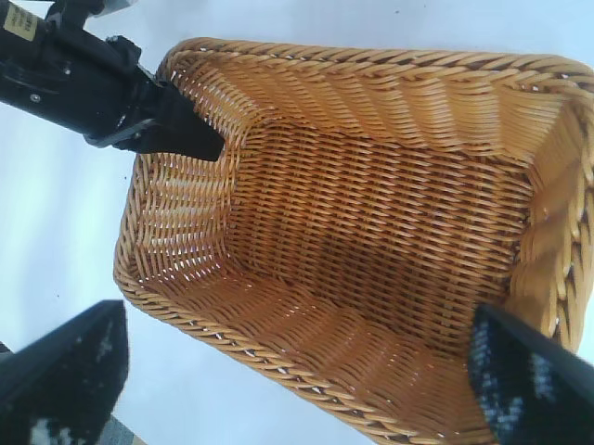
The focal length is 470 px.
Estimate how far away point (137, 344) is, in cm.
45.0
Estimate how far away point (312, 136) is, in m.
0.358
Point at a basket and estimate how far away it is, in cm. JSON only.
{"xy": [391, 190], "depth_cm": 32.1}
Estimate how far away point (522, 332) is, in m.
0.103
